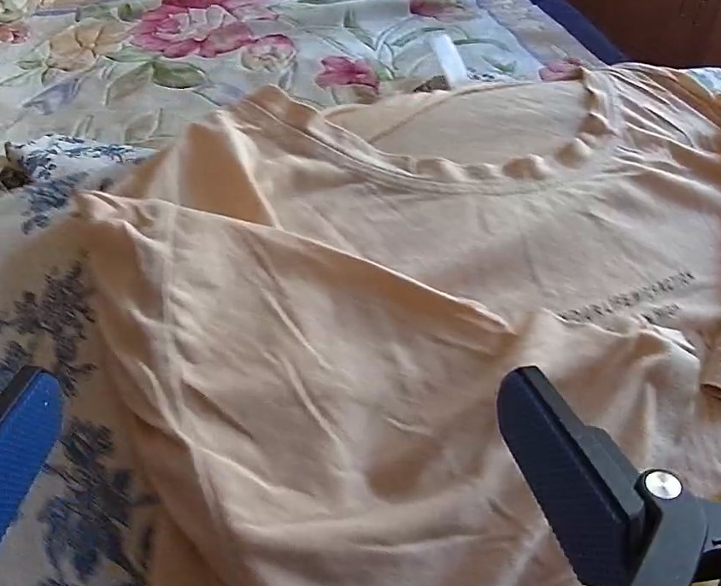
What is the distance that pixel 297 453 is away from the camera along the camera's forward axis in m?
0.15

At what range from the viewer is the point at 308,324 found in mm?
170

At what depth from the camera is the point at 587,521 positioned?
0.08 metres

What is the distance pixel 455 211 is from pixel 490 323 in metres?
0.05

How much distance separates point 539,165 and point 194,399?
0.603 feet

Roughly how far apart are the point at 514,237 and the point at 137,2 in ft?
3.06

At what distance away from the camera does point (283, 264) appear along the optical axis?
6.98 inches

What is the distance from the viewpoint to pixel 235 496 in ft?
0.43

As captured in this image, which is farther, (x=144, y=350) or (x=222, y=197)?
(x=222, y=197)

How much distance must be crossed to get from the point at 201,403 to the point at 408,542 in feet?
0.23

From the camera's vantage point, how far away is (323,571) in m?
0.13

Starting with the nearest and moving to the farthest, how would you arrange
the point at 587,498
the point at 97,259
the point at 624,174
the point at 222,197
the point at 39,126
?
1. the point at 587,498
2. the point at 97,259
3. the point at 222,197
4. the point at 624,174
5. the point at 39,126

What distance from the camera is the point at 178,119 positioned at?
633mm

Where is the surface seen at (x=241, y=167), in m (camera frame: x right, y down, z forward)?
(-0.045, -0.048, 0.194)

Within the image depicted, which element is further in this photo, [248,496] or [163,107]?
[163,107]

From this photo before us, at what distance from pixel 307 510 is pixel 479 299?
0.308 feet

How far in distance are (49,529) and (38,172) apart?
1.457ft

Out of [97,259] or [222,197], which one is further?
[222,197]

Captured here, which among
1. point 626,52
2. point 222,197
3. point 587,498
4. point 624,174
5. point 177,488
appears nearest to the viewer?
point 587,498

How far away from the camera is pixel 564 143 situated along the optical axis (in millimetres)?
248

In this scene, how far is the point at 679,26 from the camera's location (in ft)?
3.71

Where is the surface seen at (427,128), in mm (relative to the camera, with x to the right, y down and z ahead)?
(33, -76, 239)

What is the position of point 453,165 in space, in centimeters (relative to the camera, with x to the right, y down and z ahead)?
(4.2, -5.5, 22.6)
